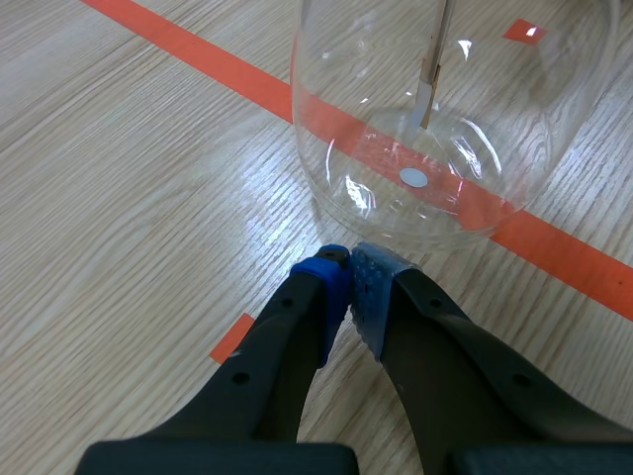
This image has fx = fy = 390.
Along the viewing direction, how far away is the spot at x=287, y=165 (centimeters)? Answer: ~17.9 centimeters
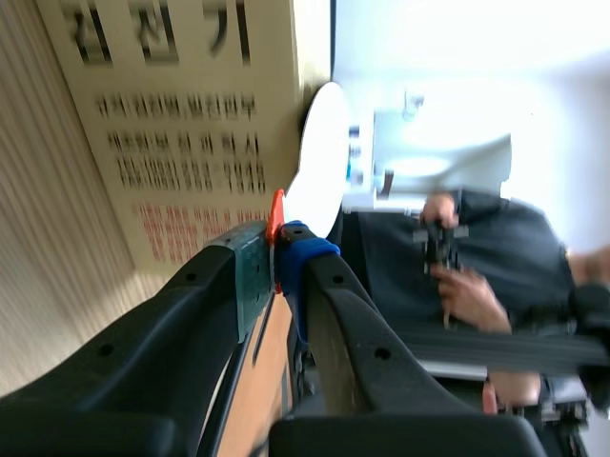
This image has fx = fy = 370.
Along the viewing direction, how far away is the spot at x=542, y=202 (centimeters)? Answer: ~244.0 centimeters
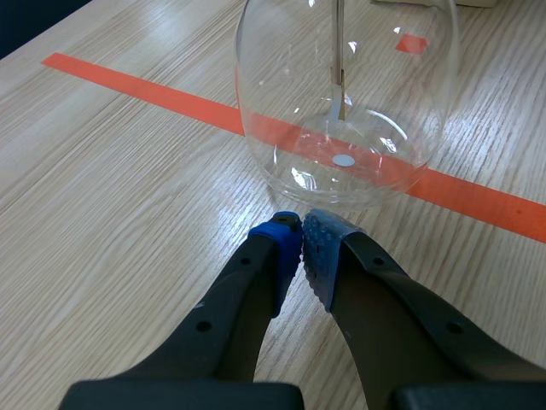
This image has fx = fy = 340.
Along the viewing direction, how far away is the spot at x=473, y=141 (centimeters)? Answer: ~17.8 centimeters
